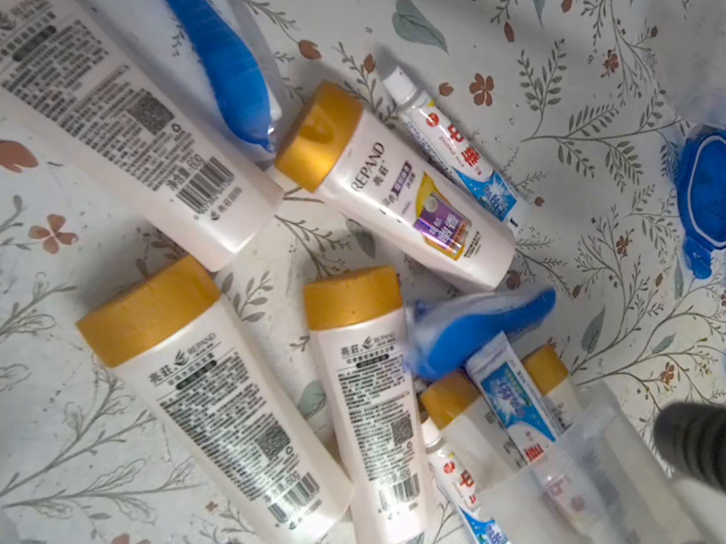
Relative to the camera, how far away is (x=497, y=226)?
0.263 metres

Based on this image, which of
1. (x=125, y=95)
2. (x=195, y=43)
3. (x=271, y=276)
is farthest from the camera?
(x=271, y=276)

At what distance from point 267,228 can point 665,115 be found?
28.5 centimetres

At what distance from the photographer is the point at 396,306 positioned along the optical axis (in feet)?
0.798

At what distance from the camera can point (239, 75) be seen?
226 mm

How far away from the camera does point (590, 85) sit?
0.314 m

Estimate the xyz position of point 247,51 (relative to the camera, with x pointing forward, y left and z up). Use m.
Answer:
(0.227, 0.041, 0.080)

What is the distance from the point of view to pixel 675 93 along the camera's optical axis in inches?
13.38

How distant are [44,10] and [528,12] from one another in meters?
0.220

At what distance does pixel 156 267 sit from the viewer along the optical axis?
0.234 meters

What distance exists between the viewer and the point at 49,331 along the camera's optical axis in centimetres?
22.3

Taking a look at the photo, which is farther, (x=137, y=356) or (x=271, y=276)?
(x=271, y=276)

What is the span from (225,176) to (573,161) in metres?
0.205

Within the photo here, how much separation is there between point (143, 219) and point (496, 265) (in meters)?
0.149

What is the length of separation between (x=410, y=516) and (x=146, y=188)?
0.171 m

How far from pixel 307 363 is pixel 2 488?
107 millimetres

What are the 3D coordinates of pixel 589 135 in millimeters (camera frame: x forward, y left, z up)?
(317, -144, 82)

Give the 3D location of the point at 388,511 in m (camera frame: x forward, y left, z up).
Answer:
(0.255, -0.014, -0.103)

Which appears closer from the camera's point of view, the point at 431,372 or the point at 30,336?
the point at 30,336

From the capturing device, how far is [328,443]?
0.846 feet

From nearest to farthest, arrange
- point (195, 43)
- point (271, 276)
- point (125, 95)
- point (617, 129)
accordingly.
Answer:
1. point (125, 95)
2. point (195, 43)
3. point (271, 276)
4. point (617, 129)

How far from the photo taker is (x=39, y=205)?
220mm

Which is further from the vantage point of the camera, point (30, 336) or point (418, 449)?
point (418, 449)
